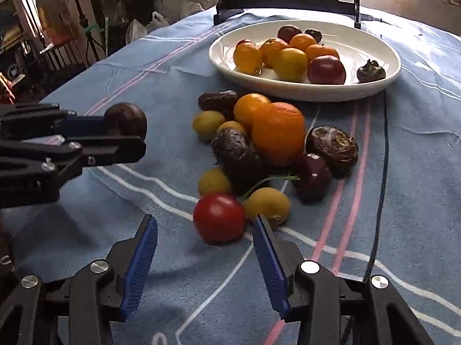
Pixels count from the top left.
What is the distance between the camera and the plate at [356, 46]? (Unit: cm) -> 29.2 cm or so.
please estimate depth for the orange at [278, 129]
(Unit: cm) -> Close to 15.5 cm.
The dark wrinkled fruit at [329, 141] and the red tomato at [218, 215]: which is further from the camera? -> Looks like the dark wrinkled fruit.
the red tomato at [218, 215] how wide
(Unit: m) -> Around 0.029 m across.
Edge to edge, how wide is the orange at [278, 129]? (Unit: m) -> It's about 0.036 m across.
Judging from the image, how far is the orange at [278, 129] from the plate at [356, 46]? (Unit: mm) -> Just about 271 mm.
